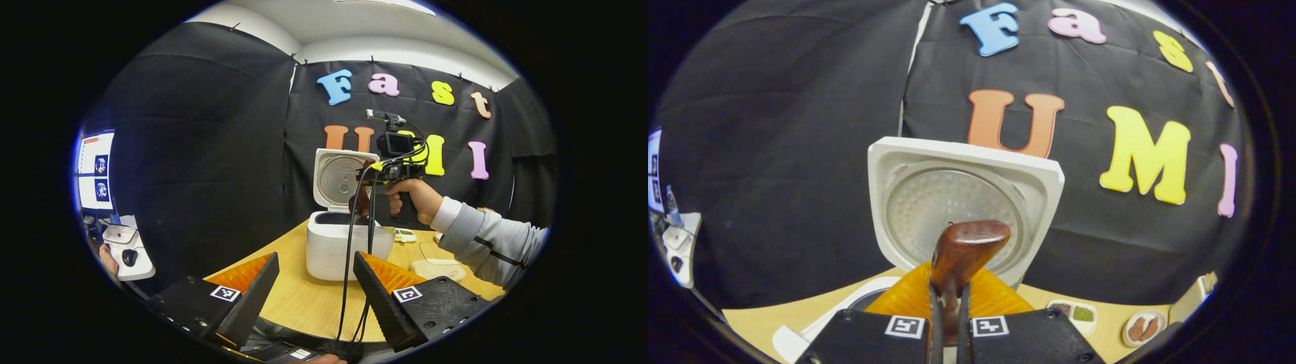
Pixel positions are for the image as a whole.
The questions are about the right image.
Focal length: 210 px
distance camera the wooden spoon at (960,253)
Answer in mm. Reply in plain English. Along the camera's viewing axis, the wooden spoon at (960,253) is 88 mm out.
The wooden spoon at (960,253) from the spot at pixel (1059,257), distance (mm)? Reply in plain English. A string stretched from the wooden spoon at (960,253) to the spot at pixel (1059,257) would measure 634 mm.
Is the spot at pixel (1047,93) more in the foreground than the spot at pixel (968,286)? No
